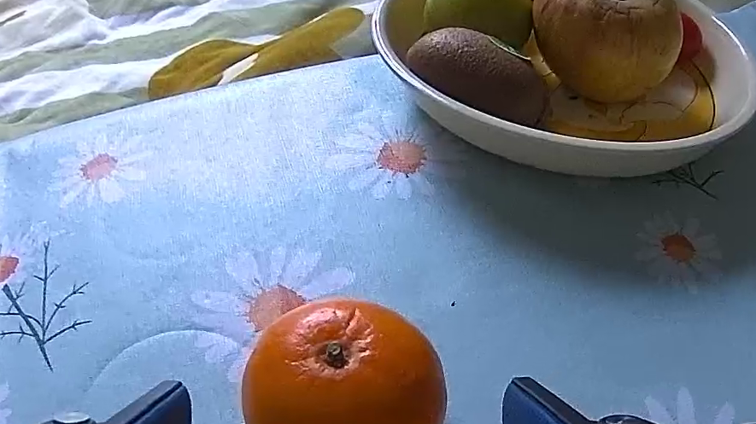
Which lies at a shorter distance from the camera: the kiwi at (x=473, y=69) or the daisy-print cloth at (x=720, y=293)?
the daisy-print cloth
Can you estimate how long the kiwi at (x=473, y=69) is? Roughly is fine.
60 mm
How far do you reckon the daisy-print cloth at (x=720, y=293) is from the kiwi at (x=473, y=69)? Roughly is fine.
133 mm
